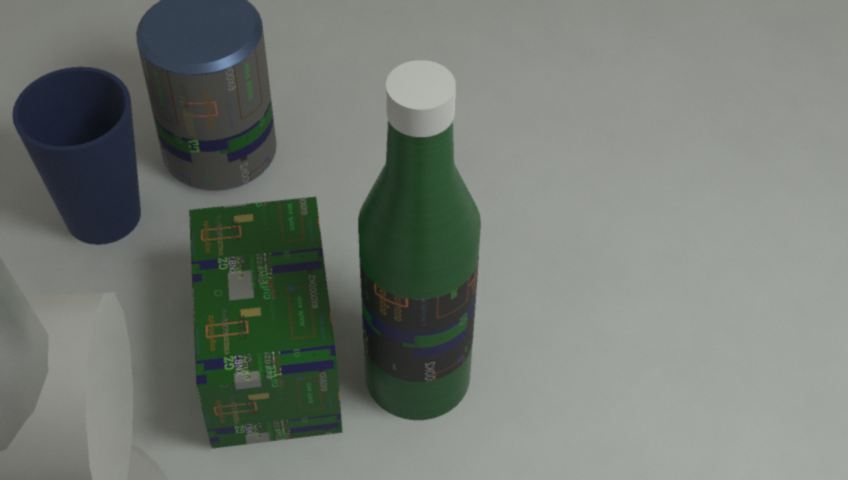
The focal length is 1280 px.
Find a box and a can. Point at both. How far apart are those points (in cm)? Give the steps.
Box: at (263, 323), depth ≈ 67.4 cm
Can: at (209, 90), depth ≈ 74.2 cm
Gap across the image ≈ 13.6 cm
Depth gap = 74.2 - 67.4 = 6.8 cm
Distance = sqrt(gap across the image^2 + depth gap^2) = sqrt(13.6^2 + 6.8^2) = 15.2 cm
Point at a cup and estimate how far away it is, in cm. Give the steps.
Location: (90, 169)
Edge pixels: (53, 71), (132, 230)
Size in pixels = sqrt((132 - 53)^2 + (230 - 71)^2) = 178 px
Physical size ≈ 10.8 cm
Distance = focal length * physical size / size in pixels = 1280 * 10.8 / 178 = 77.7 cm
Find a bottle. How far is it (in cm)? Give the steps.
Location: (419, 253)
Edge pixels: (359, 240), (479, 240)
Size in pixels = 479 - 359 = 120 px
Physical size ≈ 5.8 cm
Distance = focal length * physical size / size in pixels = 1280 * 5.8 / 120 = 61.9 cm
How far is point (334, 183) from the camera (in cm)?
82.0
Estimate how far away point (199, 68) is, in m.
0.73
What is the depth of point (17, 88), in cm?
87.1
